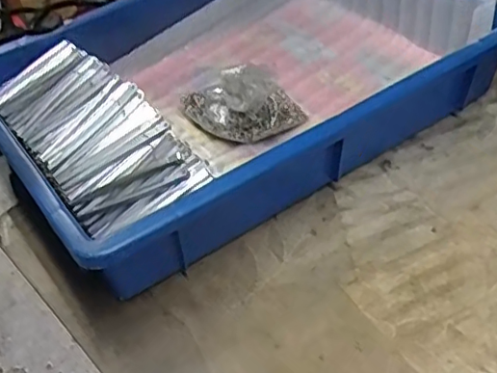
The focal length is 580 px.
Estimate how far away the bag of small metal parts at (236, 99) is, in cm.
50.7
